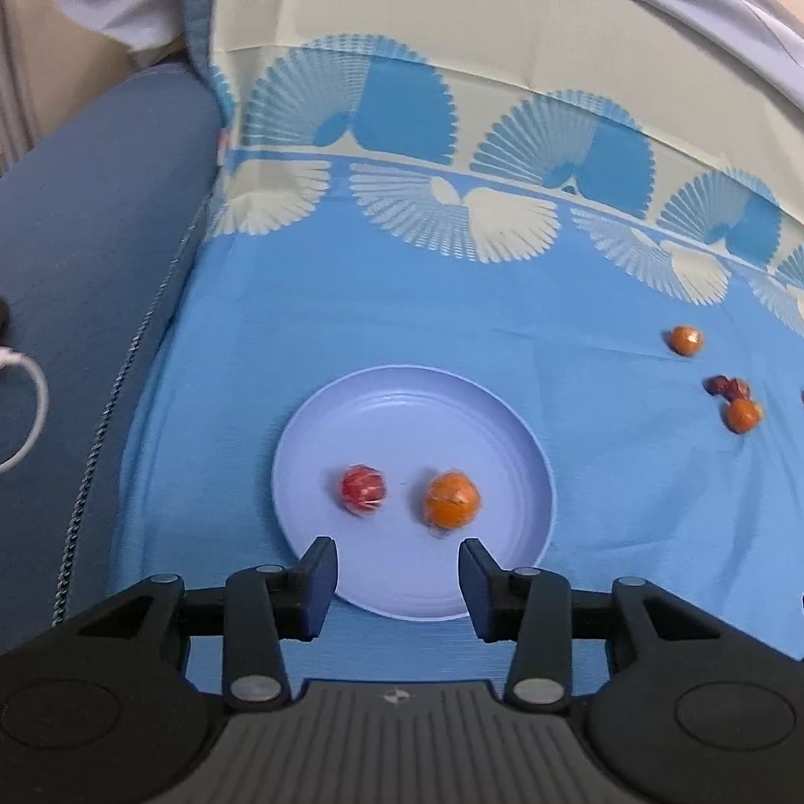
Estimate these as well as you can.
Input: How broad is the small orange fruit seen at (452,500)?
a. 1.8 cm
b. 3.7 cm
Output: b
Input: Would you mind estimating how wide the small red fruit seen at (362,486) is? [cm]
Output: 3.2 cm.
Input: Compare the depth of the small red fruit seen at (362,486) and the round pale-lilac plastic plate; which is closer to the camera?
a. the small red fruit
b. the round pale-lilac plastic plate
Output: a
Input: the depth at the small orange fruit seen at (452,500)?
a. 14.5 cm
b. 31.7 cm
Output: b
